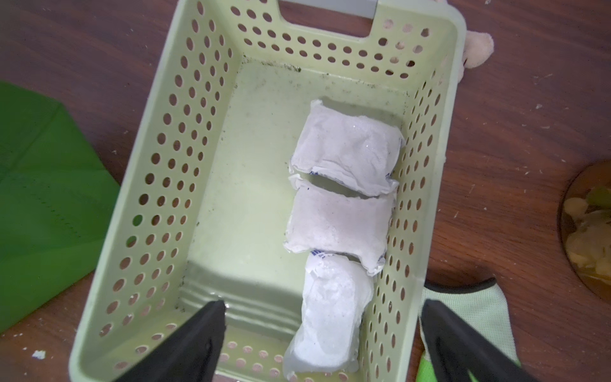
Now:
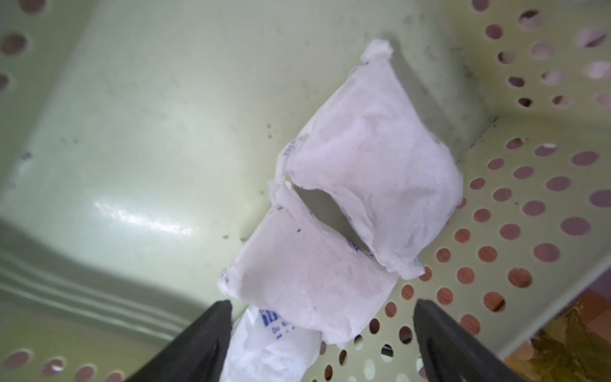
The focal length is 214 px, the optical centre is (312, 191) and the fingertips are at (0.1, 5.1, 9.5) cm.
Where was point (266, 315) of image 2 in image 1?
[314, 252]
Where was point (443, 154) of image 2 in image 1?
[361, 118]
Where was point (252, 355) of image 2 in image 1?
[312, 279]
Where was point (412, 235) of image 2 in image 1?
[372, 164]
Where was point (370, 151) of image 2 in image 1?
[325, 138]
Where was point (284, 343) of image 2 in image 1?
[329, 262]
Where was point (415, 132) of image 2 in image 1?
[339, 117]
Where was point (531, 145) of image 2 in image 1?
[420, 89]
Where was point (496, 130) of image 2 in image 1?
[410, 97]
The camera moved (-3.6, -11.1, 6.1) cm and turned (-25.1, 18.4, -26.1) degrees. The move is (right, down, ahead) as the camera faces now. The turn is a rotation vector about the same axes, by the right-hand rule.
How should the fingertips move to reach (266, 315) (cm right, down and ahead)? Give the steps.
Same point in image 1: (314, 252)
Lens distortion: small
Without the rotation = (314, 252) rotated by (25.1, -18.4, 26.1) degrees = (238, 138)
Parallax in y = 138 - 315 = -177 px
Pixels from centre = 138 - 191 = -53 px
Depth = (focal length * move down - pixels from centre * move ahead) / parallax = (214 * (-11.1) - (-53) * 6.1) / (-177) = (-2375.4 - (-323.3)) / (-177) = -2052.1 / (-177) = 11.6 cm
Right of the camera ≈ -2.5 cm
Down from the camera ≈ 6.3 cm
Offset = (right, down, depth) - fingertips = (-2.5, 6.3, 11.6) - (0.1, 5.1, 9.5) = (-2.6, 1.2, 2.1) cm
Between the fingers? no
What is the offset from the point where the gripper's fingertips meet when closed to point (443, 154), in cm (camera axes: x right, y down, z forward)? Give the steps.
Same point in image 1: (361, 118)
Lens distortion: small
Without the rotation = (361, 118) rotated by (25.1, -18.4, 26.1) degrees = (353, 20)
Parallax in y = 20 - 154 = -134 px
Pixels from centre = 20 - 191 = -171 px
Depth = (focal length * move down - pixels from centre * move ahead) / parallax = (214 * (-11.1) - (-171) * 6.1) / (-134) = (-2375.4 - (-1043.1)) / (-134) = -1332.3 / (-134) = 9.9 cm
Right of the camera = (x - centre x) * depth / focal length = (443 - 312) * 9.9 / 214 = 6.1 cm
Down from the camera = (y - centre y) * depth / focal length = (154 - 191) * 9.9 / 214 = -1.7 cm
Offset = (right, down, depth) - fingertips = (6.1, -1.7, 9.9) - (0.1, 5.1, 9.5) = (6.0, -6.8, 0.4) cm
Between the fingers? no
